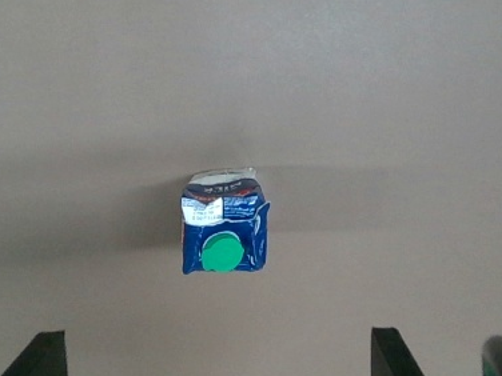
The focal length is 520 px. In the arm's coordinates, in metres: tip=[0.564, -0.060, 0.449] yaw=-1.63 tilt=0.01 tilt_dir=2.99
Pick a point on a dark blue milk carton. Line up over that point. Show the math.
Dark blue milk carton: at (224, 204)
Where the gripper would land: (240, 155)
Error right in the picture ≈ -0.009 m
Error up in the picture ≈ -0.015 m
Picture right, in the arm's axes = (cos(yaw), sin(yaw)) = (cos(-1.63), sin(-1.63)) = (-0.059, -0.998)
Picture up, in the arm's axes = (-sin(yaw), cos(yaw)) = (0.998, -0.059)
Move = error right × picture right + error up × picture up = -0.009 × (-0.059, -0.998) + (-0.015) × (0.998, -0.059) = (-0.014, 0.010) m
Target = tip + move = (0.564, -0.060) + (-0.014, 0.010) = (0.550, -0.050) m
Distance to move = √((-0.014)² + 0.010²) = 0.017 m
Lined up to begin with (within 0.02 m)? 0.017 < 0.02, so yes
